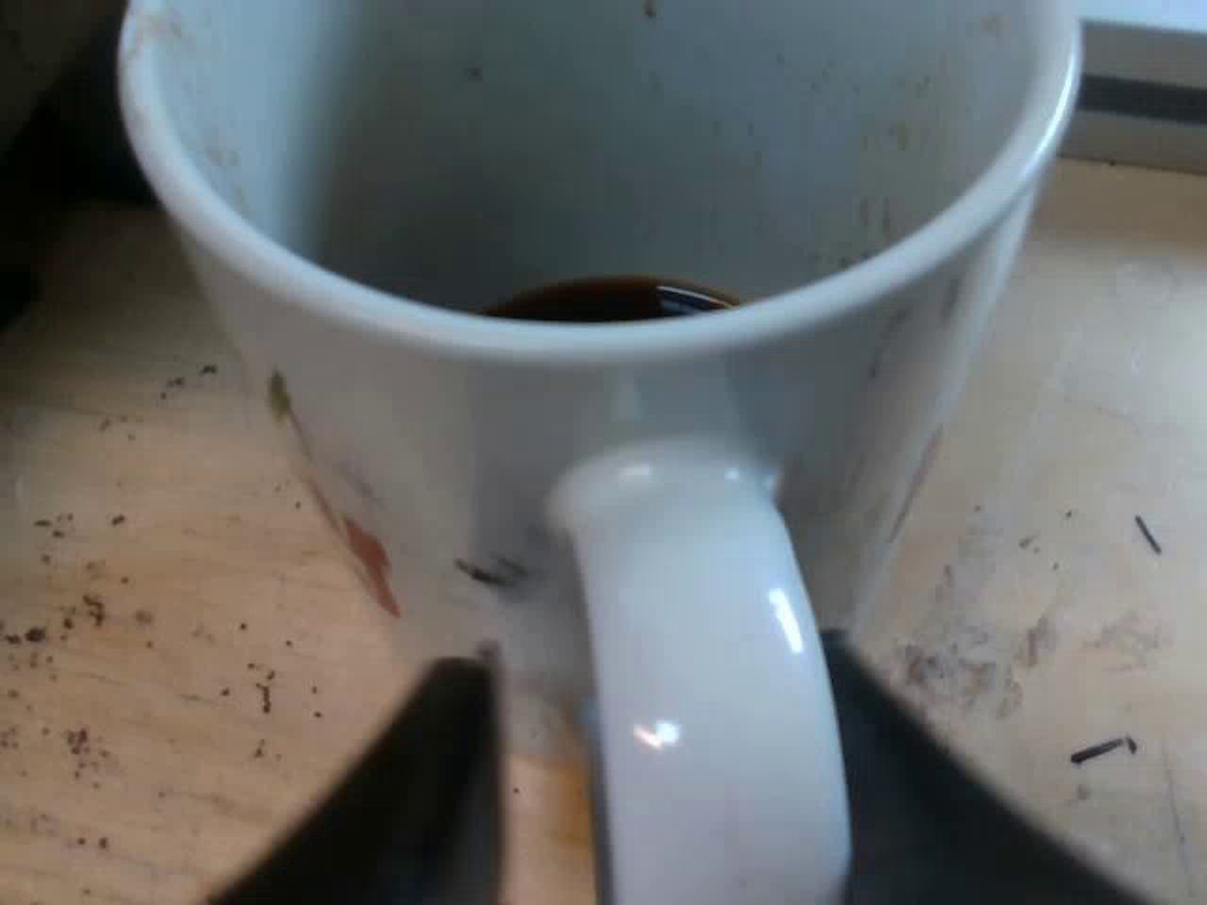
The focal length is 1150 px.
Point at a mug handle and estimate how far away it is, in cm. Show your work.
Position in the image: (708, 641)
Edge pixels: (596, 692), (824, 663)
Apparent span = √((824 − 596)² + (692 − 663)²) = 230 px
Actual span ≈ 1.7 cm
Distance = focal length × actual span ÷ apparent span = 1150 × 1.7 ÷ 230 = 8.5 cm
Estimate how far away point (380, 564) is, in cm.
12.3
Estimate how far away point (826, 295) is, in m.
0.089
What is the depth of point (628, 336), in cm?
8.7
